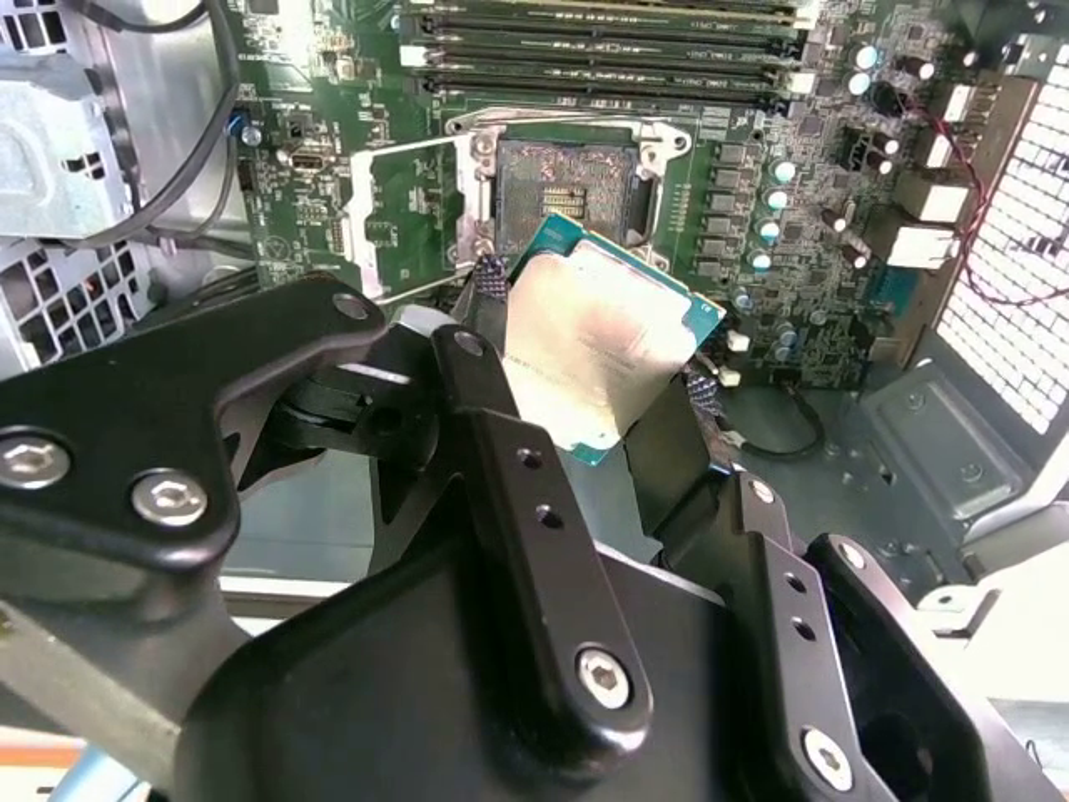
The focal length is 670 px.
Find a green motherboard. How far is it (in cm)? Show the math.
Location: (425, 126)
Opposite edges: (244, 193), (891, 193)
Apparent span = 891 - 244 = 647 px
Real span: about 28.5 cm
Depth = focal length * real span / apparent span = 670 * 28.5 / 647 = 29.5 cm
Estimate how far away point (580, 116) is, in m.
0.267
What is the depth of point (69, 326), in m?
0.278
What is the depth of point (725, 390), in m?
0.342
